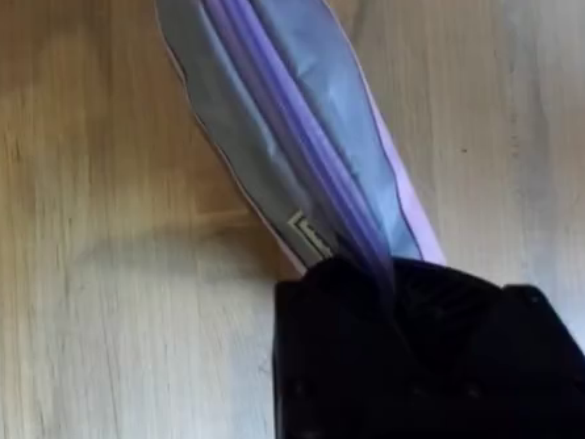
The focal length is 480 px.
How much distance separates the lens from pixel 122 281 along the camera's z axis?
0.26 meters

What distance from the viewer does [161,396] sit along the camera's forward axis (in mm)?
260

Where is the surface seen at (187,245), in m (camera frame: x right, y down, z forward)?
(-0.060, 0.015, 0.268)

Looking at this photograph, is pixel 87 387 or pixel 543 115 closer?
pixel 87 387

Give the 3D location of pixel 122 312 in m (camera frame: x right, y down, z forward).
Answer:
(-0.095, 0.052, 0.263)

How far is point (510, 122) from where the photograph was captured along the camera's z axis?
0.28 meters

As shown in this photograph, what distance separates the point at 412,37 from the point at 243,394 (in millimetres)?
226

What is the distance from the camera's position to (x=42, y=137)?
268 millimetres

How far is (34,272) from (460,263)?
24.1 centimetres

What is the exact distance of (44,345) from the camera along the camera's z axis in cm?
25.8

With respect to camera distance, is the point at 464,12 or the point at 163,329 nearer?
the point at 163,329

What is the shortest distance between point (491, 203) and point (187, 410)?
20.7 cm

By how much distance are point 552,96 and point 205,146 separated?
7.97 inches

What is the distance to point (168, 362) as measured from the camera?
26.2 cm

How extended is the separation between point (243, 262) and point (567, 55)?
0.730 feet

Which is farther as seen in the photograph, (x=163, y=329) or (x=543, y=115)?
(x=543, y=115)

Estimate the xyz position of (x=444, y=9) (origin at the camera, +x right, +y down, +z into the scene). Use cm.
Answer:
(8.9, -12.2, 28.8)

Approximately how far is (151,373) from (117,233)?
0.08 metres

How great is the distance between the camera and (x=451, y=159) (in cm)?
28.1

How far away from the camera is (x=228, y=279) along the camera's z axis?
268 millimetres

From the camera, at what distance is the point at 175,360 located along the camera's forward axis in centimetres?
26.2
